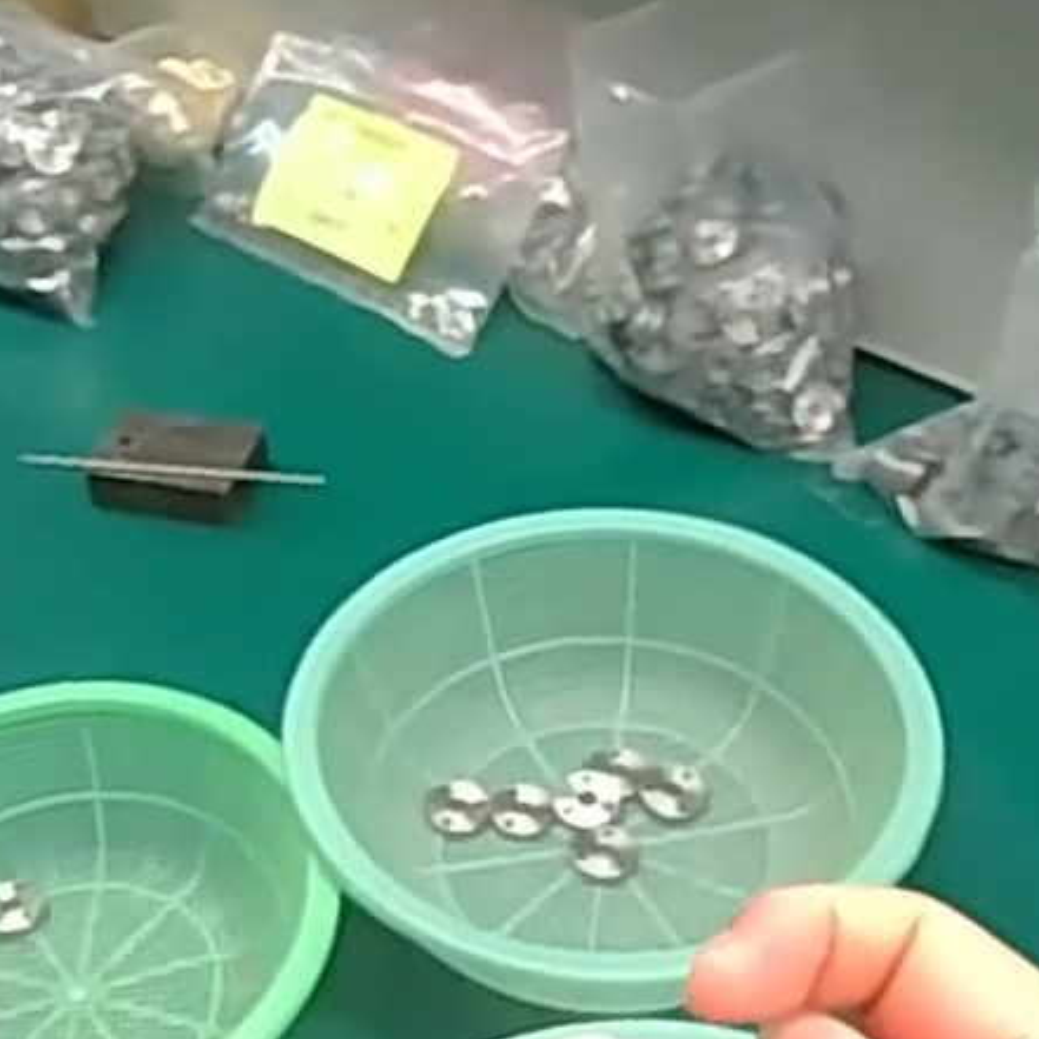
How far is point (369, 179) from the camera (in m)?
0.811
